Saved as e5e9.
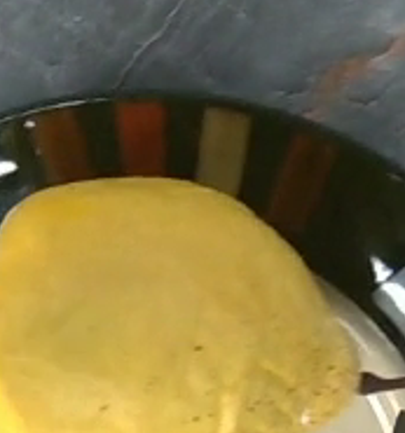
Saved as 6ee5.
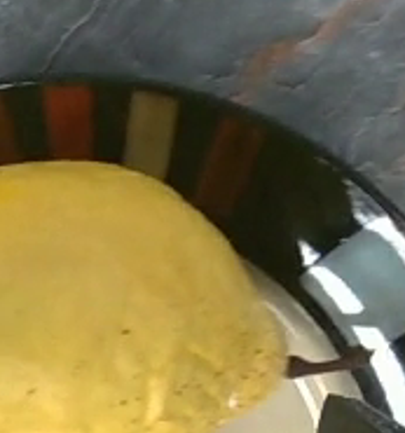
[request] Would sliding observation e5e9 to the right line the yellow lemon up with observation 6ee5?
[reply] no
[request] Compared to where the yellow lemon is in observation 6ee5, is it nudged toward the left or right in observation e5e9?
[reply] right
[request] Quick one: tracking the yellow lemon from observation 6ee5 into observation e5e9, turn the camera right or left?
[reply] right
